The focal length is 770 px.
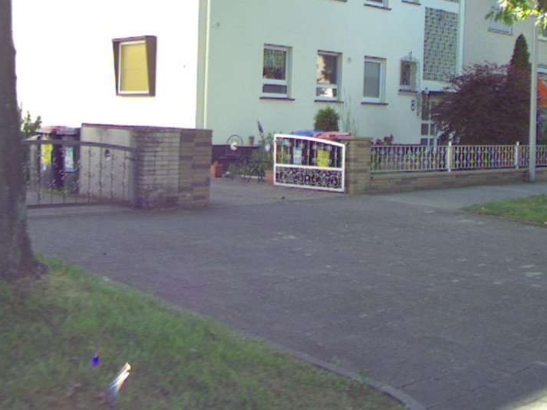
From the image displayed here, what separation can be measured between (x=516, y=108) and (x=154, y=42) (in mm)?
9556

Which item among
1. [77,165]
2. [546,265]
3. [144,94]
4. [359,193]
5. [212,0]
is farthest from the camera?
[144,94]

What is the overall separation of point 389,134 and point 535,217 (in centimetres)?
955

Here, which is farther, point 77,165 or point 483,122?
point 483,122

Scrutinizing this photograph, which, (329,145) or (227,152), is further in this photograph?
(227,152)

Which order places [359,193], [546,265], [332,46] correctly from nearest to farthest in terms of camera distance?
[546,265], [359,193], [332,46]

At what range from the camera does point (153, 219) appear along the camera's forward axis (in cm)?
987

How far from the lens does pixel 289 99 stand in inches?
797

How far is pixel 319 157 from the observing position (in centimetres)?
1488

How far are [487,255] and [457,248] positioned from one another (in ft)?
1.13

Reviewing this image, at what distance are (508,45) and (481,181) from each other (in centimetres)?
1268

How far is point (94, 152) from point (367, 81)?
43.4ft

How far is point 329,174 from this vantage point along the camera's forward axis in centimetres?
1473

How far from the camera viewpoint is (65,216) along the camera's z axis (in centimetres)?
944

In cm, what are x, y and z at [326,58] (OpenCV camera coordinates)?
(145, -392, 2149)

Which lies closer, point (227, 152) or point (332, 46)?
point (227, 152)

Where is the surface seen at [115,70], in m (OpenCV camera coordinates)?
(-4.22, -3.45, 19.94)

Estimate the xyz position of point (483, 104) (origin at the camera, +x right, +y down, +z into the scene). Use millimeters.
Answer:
(5372, -2569, 20825)

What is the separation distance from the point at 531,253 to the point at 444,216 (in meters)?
2.52

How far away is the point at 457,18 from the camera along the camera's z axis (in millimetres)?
26097

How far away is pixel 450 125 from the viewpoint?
21308 mm

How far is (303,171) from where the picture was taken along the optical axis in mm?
15272

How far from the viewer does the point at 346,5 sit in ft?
70.8
